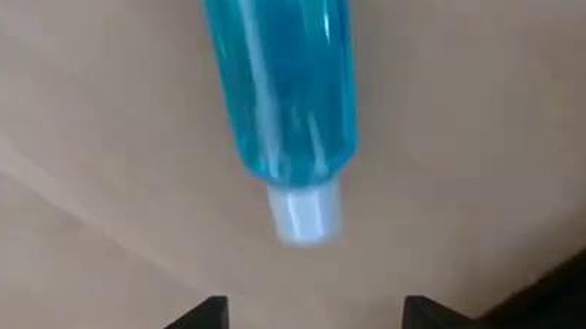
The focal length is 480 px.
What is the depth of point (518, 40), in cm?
13.9
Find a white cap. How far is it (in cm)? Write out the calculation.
Location: (304, 207)
Edges: (274, 218), (339, 211)
Apparent size = √((339 - 274)² + (218 - 211)²) = 65 px
Actual size ≈ 2.4 cm
Depth = focal length × actual size / apparent size = 480 × 2.4 / 65 = 17.7 cm
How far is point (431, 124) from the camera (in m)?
0.15
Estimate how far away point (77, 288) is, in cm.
19.7
